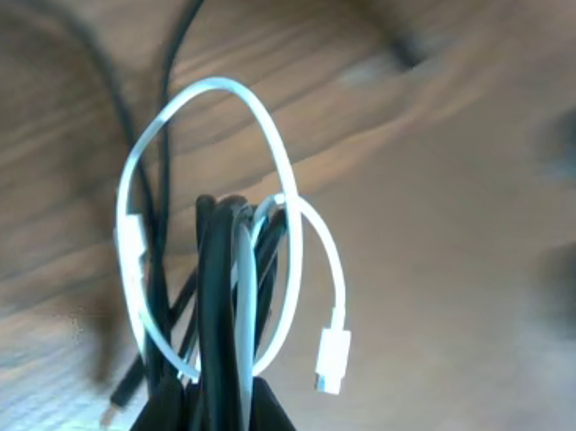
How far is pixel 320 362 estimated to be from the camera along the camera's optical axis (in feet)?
0.813

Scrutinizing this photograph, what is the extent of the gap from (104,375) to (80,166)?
87 mm

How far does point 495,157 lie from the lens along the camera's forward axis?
31.8 cm

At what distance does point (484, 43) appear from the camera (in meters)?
0.325

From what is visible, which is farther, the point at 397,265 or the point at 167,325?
the point at 397,265

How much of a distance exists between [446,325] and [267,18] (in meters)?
0.186

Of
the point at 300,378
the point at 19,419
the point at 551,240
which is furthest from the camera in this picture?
the point at 551,240

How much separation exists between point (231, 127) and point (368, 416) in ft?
0.513

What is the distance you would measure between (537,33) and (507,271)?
6.11 inches

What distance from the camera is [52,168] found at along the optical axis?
0.651 ft

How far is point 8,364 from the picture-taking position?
0.182 metres

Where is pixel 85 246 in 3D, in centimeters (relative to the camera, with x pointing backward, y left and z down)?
(-20.1, 8.4, 1.3)

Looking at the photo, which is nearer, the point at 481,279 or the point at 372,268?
the point at 372,268

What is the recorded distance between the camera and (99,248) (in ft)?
0.670

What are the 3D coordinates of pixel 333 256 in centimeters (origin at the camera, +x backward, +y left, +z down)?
(-25.8, -2.1, 2.0)

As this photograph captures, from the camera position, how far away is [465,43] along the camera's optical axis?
12.50 inches

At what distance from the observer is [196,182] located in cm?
22.8

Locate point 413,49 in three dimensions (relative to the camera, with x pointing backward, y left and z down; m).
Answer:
(-0.298, -0.068, -0.093)

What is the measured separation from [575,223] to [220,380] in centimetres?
33.1

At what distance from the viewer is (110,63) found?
21.5 centimetres

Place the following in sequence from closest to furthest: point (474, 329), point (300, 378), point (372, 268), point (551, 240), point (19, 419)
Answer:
1. point (19, 419)
2. point (300, 378)
3. point (372, 268)
4. point (474, 329)
5. point (551, 240)

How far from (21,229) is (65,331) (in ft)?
0.146

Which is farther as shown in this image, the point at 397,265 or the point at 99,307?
the point at 397,265
